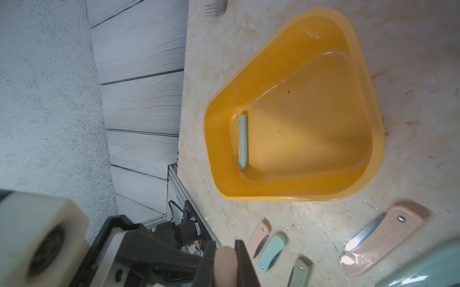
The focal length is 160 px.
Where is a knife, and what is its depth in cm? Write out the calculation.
Position in the image: (392, 228)
Opposite edges: (342, 270), (413, 210)
Span in the image = sqrt((413 - 342)^2 + (270 - 210)^2) = 93 px
Real span: about 9.8 cm
Distance = focal length * real span / span in the image = 160 * 9.8 / 93 = 16.9 cm
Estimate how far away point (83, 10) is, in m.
0.648
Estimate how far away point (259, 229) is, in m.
0.296
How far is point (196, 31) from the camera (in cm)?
42.8
